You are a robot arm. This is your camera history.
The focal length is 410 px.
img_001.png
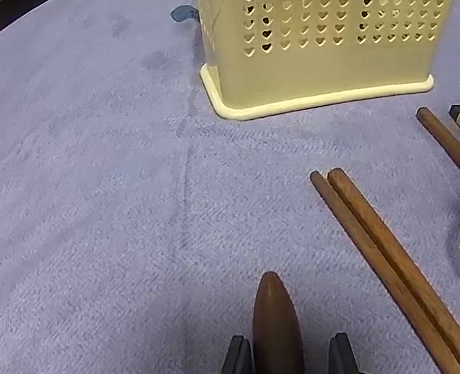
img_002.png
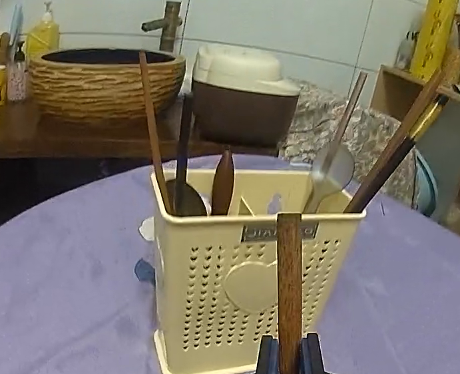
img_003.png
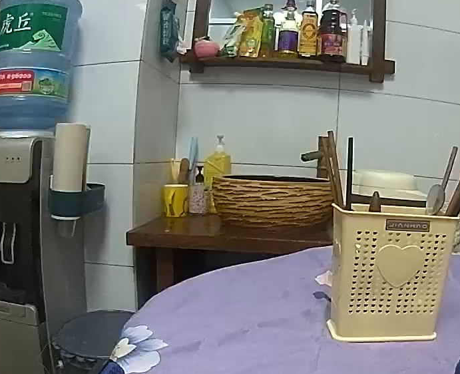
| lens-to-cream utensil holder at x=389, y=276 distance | 42.6 centimetres. |
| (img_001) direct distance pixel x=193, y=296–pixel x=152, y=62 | 17.0 centimetres. |
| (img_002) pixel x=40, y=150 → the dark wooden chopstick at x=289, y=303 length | 79.8 centimetres. |
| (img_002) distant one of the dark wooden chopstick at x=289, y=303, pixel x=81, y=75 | Pixel x=81, y=75. |
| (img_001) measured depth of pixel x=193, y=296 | 14.1 centimetres. |
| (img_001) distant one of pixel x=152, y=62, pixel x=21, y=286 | Pixel x=152, y=62. |
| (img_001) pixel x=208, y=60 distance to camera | 22.8 centimetres. |
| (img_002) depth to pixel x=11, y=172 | 100.0 centimetres. |
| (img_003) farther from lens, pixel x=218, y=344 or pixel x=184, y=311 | Pixel x=184, y=311. |
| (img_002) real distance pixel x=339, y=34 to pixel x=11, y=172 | 109.6 centimetres. |
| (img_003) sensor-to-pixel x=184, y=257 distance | 115.9 centimetres. |
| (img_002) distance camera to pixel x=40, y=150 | 78.3 centimetres. |
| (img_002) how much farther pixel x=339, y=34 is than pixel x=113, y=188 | 69.9 centimetres. |
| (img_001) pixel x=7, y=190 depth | 18.8 centimetres. |
